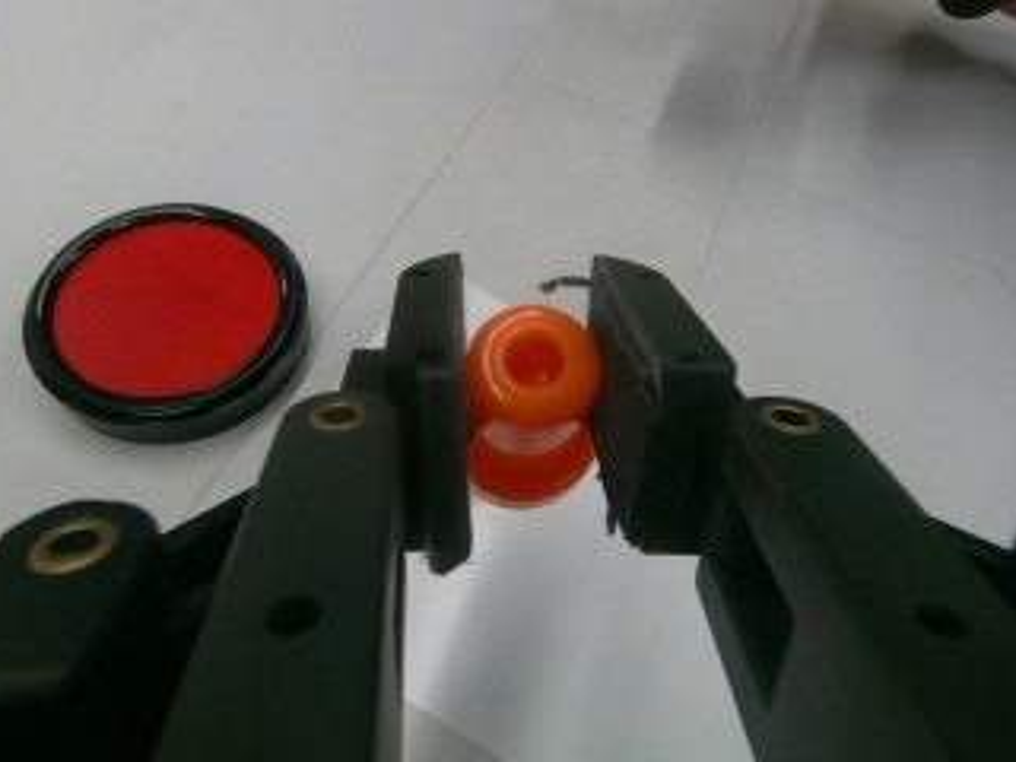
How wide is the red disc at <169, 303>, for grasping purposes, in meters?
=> I'd put it at 0.055 meters.
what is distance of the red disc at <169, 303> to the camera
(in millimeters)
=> I'd estimate 176 millimeters.
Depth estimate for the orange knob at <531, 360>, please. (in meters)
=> 0.104 meters or so.
